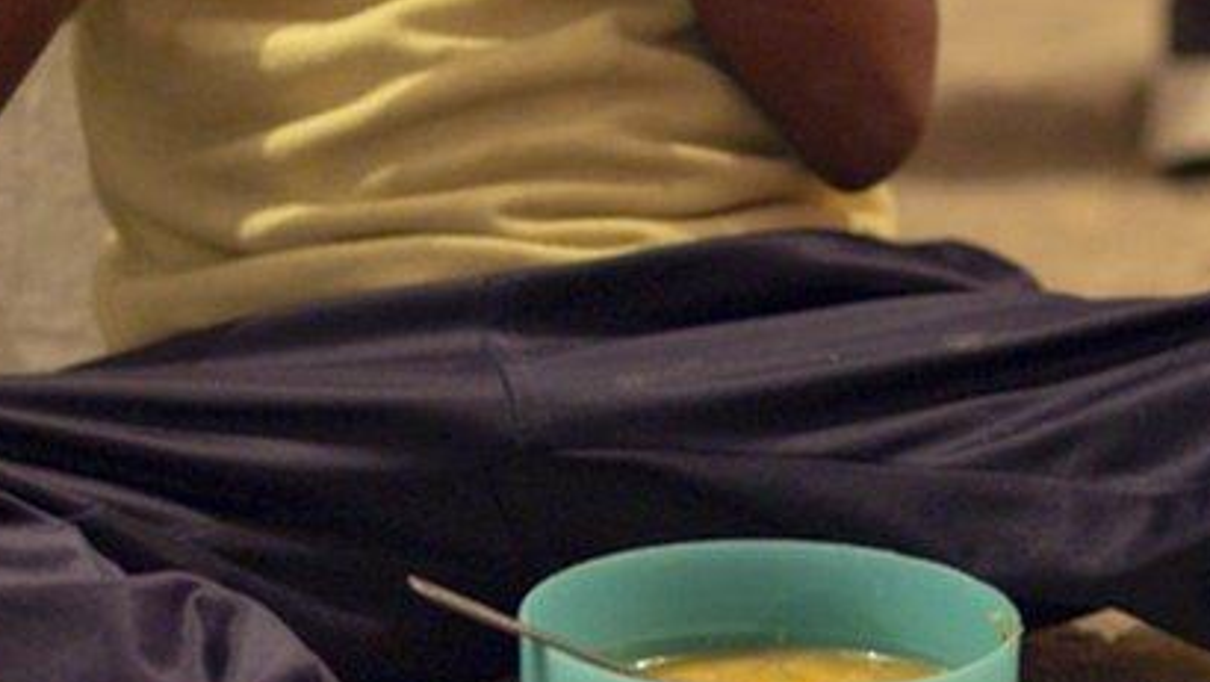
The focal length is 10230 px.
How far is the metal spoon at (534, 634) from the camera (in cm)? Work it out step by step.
Opposite edges: (406, 581), (644, 676)
Physical span across the line of sight ≈ 6.3 cm
Span in pixels = √((644 - 406)² + (676 - 581)²) = 256 px
Distance from the camera = focal length × physical span / span in pixels = 10230 × 6.3 / 256 = 251.8 cm
